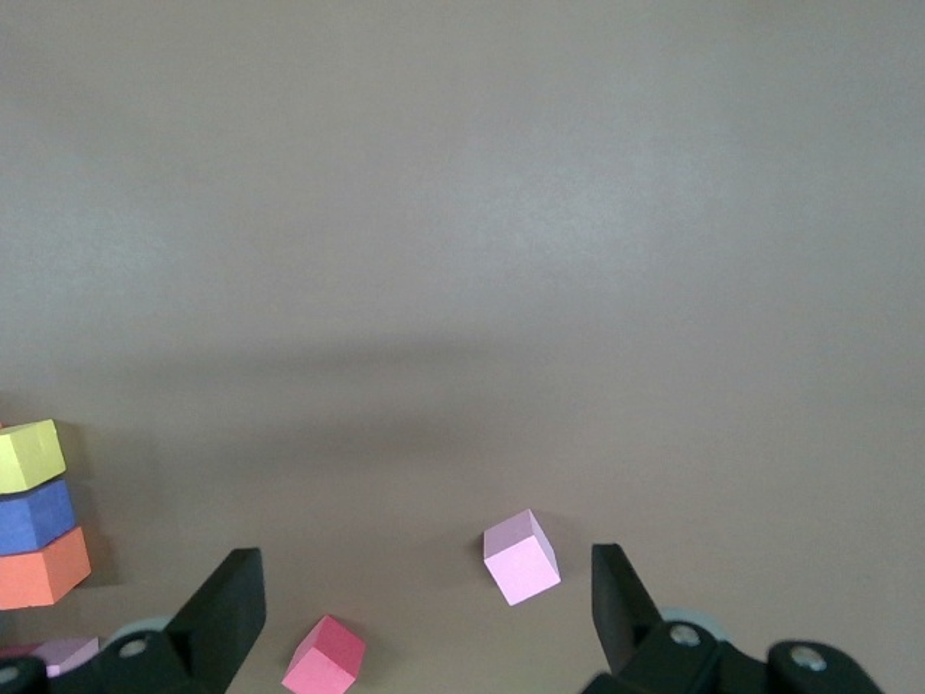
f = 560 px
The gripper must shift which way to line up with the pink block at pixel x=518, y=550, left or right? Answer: right
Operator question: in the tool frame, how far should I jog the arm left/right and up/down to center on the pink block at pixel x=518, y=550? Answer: 6.8 cm to the right, 19.3 cm down
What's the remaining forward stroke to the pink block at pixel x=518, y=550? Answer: around 38.9 cm
